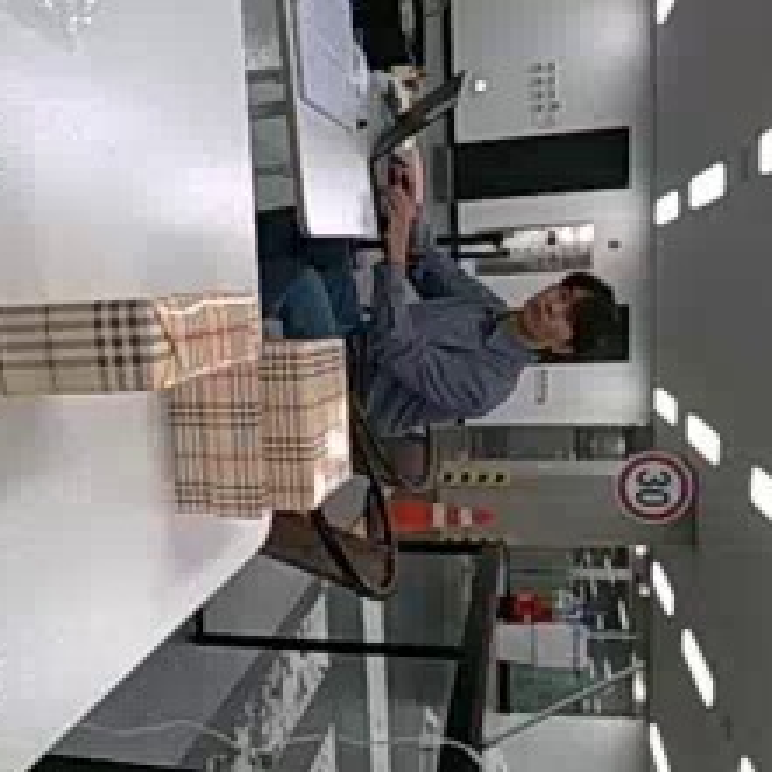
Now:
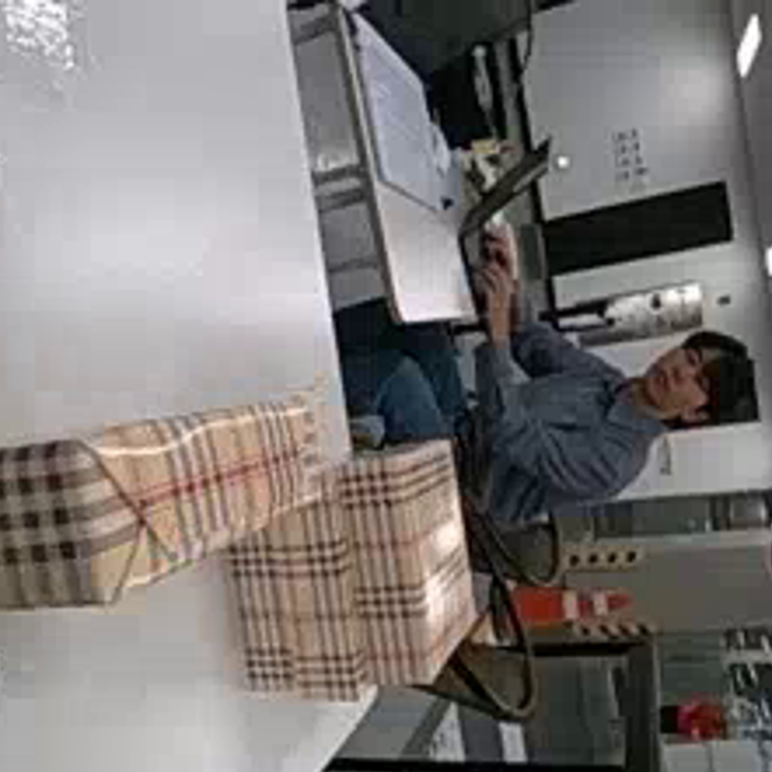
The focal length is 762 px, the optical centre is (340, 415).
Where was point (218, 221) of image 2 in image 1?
[173, 141]
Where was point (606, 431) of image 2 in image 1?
[483, 355]
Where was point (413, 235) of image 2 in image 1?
[327, 153]
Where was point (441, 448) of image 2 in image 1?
[337, 344]
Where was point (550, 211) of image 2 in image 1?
[463, 134]
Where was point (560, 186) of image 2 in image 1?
[475, 110]
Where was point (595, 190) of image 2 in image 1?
[507, 119]
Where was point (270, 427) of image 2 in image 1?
[232, 308]
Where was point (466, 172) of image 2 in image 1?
[383, 95]
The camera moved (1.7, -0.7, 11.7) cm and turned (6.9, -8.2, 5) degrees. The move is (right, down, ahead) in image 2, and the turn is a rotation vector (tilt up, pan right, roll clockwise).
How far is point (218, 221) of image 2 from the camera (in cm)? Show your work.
In image 1: (173, 141)
Lens distortion: small
Corrected for the turn = (173, 141) rotated by (-6.9, 8.2, -5) degrees = (270, 256)
Parallax in x = 270 - 218 = 52 px
Pixels from centre = 270 - 340 = -70 px
Depth = (focal length * move right - pixels from centre * move ahead) / parallax = (762 * 1.7 - (-70) * 11.7) / 52 = (1295.4 - (-819)) / 52 = 2114.4 / 52 = 40.7 cm
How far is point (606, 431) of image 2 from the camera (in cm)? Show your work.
In image 1: (483, 355)
Lens distortion: small
Corrected for the turn = (483, 355) rotated by (-6.9, 8.2, -5) degrees = (597, 429)
Parallax in x = 597 - 606 = -9 px, too small to triangulate
Depth by eye: about 173.6 cm
